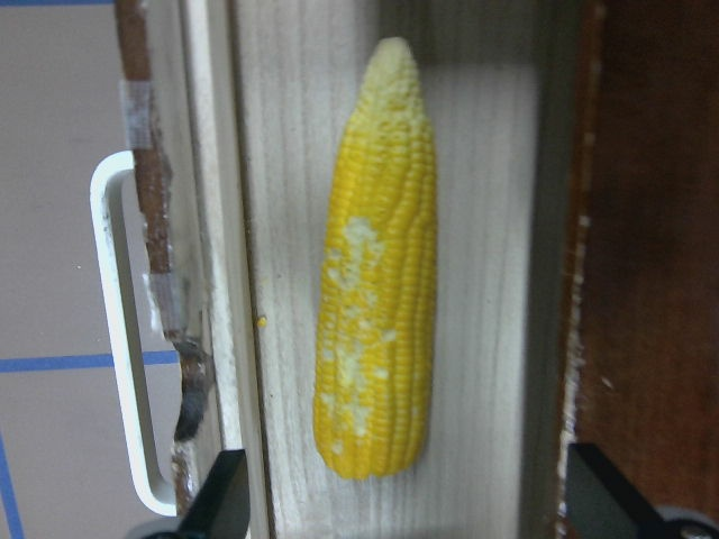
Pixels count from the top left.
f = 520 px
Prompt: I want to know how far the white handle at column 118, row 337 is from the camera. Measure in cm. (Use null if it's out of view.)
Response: 23.1 cm.

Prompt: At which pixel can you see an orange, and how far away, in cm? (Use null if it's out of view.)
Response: null

